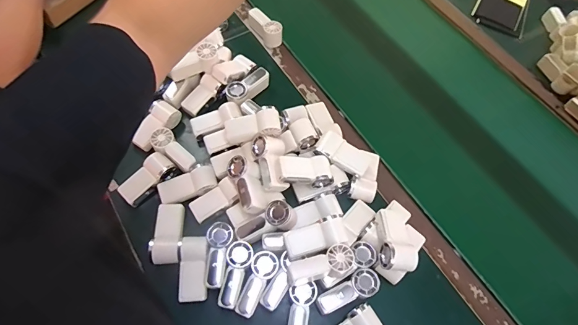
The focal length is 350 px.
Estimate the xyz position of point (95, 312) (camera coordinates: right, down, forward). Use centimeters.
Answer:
(-30.9, 24.0, 56.4)

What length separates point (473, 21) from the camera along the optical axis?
82.7 centimetres

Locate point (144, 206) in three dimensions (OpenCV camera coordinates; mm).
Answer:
(-247, 75, 602)

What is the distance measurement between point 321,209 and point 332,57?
29.53 inches

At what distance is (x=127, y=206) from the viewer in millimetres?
585

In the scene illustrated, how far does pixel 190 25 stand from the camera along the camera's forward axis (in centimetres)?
34.1

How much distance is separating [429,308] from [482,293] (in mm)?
86

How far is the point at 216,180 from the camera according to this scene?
579mm

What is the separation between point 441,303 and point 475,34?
621 millimetres

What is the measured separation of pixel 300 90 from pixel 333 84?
0.547 metres

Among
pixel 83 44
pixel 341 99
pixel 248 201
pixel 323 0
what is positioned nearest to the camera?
pixel 248 201

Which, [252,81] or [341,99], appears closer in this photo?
[252,81]

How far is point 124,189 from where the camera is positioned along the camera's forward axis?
0.563 meters

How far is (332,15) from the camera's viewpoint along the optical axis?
1.111 meters

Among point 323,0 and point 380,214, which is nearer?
point 380,214

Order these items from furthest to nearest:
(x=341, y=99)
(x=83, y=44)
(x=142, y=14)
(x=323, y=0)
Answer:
1. (x=341, y=99)
2. (x=323, y=0)
3. (x=83, y=44)
4. (x=142, y=14)

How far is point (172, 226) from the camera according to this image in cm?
54.1

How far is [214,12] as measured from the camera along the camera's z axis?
1.136ft

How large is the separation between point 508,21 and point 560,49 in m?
0.126

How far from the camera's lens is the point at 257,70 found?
668 mm

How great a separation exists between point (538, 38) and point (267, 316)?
84.2 centimetres

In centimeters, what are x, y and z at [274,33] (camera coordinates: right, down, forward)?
(-3.0, -26.5, 72.5)

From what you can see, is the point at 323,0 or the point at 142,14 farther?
the point at 323,0
